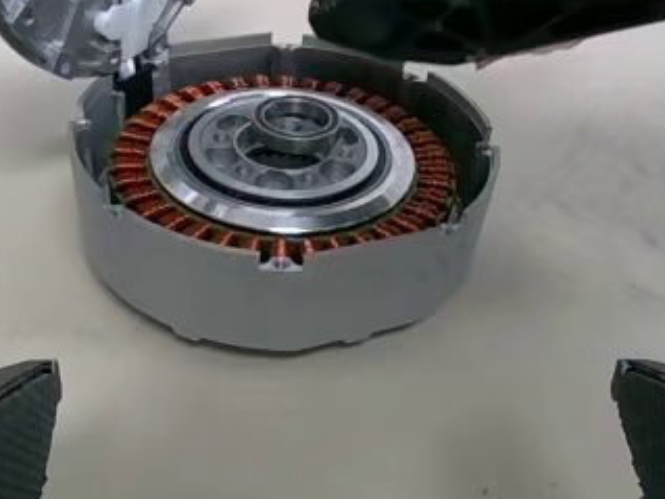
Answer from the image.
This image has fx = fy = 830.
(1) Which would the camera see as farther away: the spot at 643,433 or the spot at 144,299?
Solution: The spot at 144,299.
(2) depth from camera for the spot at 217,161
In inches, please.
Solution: About 7.2 inches.
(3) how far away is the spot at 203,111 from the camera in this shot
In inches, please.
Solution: About 7.9 inches.
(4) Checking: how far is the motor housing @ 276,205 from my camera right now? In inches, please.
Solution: About 6.8 inches.
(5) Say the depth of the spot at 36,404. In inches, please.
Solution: About 3.7 inches.
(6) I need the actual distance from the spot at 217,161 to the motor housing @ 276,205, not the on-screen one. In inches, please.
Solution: About 0.8 inches.
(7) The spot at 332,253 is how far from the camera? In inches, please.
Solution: About 6.0 inches.
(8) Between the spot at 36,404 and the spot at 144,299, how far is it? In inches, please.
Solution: About 3.0 inches.
